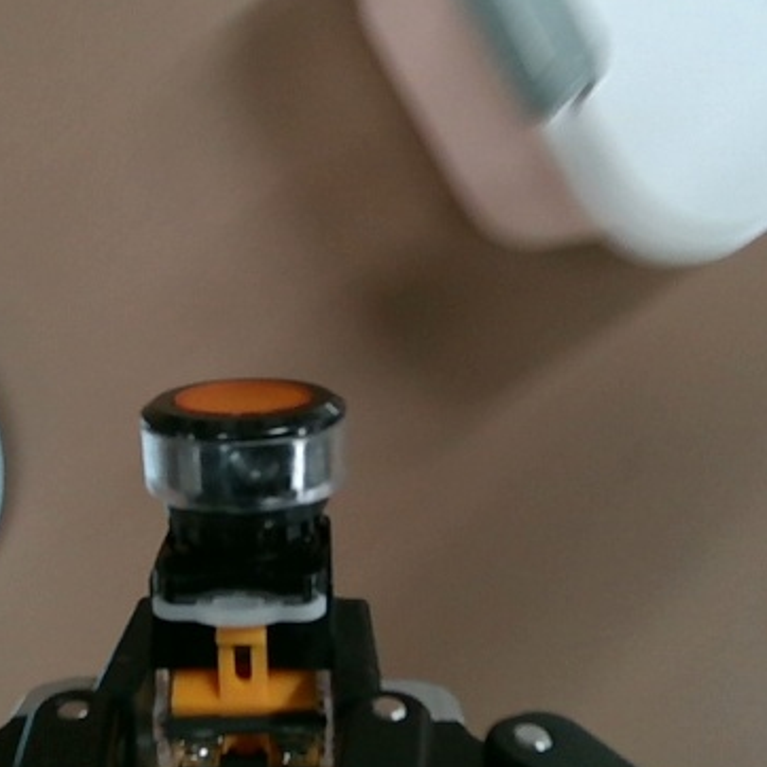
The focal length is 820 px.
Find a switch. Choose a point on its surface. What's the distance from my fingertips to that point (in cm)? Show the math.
Where the fingertips would meet: at (249, 673), depth ≈ 16.4 cm
Switch: at (238, 458), depth ≈ 12.0 cm
Ahead = object depth − fingertip depth = 12.0 − 16.4 = -4.4 cm
Right of the fingertips ≈ 0.1 cm
Down from the fingertips ≈ -4.8 cm
Straight-line distance = √(ahead² + right² + down²) = √((-4.4)² + 0.1² + (-4.8)²) = 6.5 cm
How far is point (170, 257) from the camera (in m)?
0.420
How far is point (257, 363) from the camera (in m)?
0.431
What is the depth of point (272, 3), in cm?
43.4
